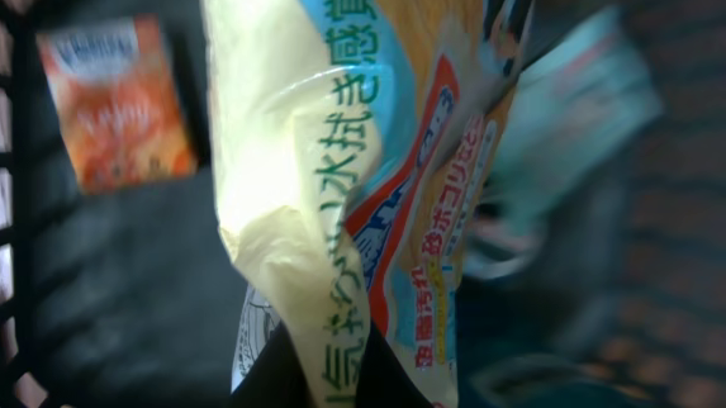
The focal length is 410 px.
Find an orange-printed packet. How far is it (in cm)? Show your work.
Pixel: (105, 60)
Edges: (96, 25), (139, 183)
Apparent size = sqrt((139 - 96)**2 + (183 - 25)**2) = 164 px
True size ~ 7.4 cm
Distance = focal length * true size / apparent size = 410 * 7.4 / 164 = 18.5 cm
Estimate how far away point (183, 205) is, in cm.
22.2
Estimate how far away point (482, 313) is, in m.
0.262
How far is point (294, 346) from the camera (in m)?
0.069
